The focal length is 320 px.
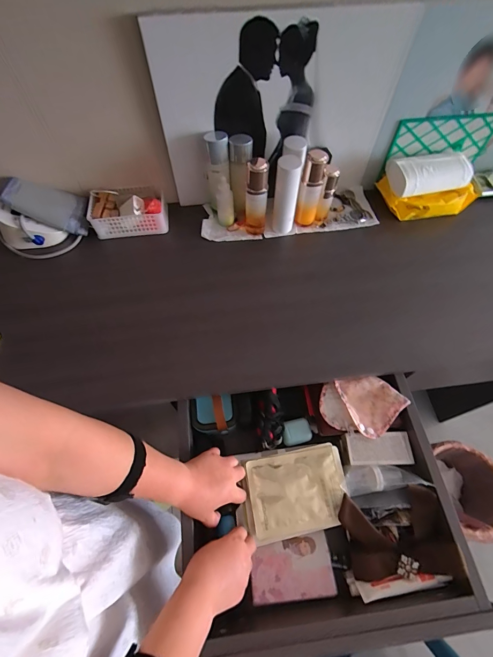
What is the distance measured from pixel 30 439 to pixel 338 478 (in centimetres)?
45.8

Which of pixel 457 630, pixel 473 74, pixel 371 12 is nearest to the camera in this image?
pixel 457 630

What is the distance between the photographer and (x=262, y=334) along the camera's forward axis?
0.610m

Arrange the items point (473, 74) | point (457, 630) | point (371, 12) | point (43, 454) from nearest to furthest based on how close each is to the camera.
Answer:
point (43, 454) < point (457, 630) < point (371, 12) < point (473, 74)

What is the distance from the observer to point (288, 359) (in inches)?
23.21

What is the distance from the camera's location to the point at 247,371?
574mm

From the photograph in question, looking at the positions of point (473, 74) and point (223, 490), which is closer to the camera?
point (223, 490)

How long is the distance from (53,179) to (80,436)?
65.4 centimetres

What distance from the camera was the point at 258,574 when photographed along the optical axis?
0.509 meters

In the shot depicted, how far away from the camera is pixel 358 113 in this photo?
2.086 ft

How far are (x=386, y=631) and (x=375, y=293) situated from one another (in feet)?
1.739

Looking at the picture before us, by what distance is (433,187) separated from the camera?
2.309 ft

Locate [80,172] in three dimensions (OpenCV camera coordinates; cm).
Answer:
(-36.9, -34.7, 70.5)

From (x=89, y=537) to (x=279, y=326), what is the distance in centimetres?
43.1

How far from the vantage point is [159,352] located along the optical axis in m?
0.596

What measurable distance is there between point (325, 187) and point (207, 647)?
79.1 cm

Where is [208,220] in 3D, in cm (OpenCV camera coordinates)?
(-8.8, -25.0, 73.5)

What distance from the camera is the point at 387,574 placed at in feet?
1.602

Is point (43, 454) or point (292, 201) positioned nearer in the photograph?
point (43, 454)

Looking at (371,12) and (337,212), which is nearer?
(371,12)

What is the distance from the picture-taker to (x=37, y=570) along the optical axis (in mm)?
227

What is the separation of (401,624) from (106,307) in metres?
0.694

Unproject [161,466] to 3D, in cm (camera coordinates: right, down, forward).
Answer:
(-11.3, 18.2, 41.8)
